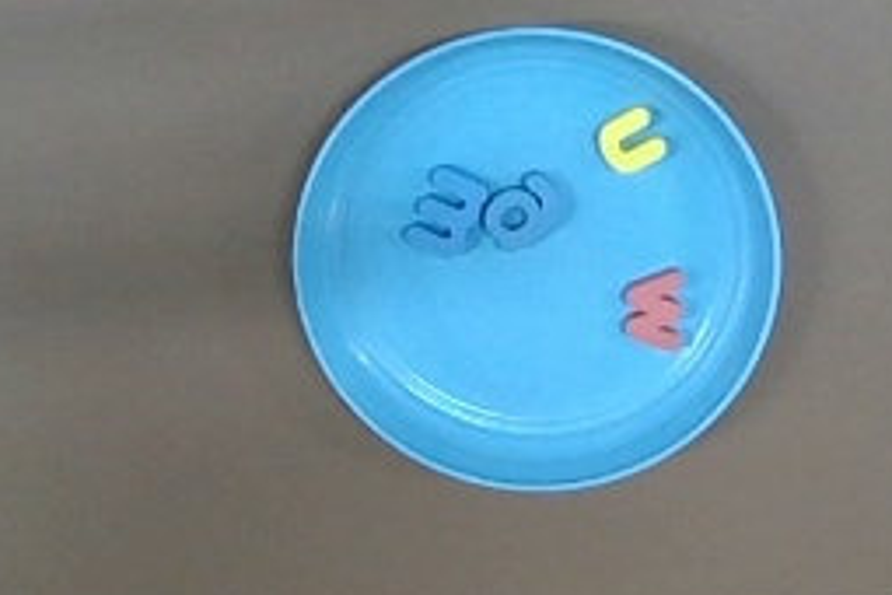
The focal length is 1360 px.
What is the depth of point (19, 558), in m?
0.621
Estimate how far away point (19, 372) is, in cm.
59.7
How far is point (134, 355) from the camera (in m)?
0.594
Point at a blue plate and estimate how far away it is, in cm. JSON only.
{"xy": [540, 260], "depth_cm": 57.2}
